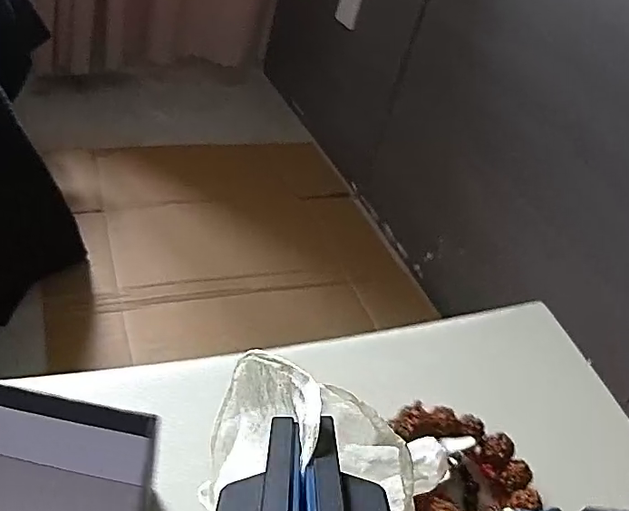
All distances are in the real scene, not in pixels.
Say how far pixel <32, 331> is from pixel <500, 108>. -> 82.6 cm
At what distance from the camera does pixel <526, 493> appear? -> 24.7 cm
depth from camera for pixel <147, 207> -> 108.0 cm
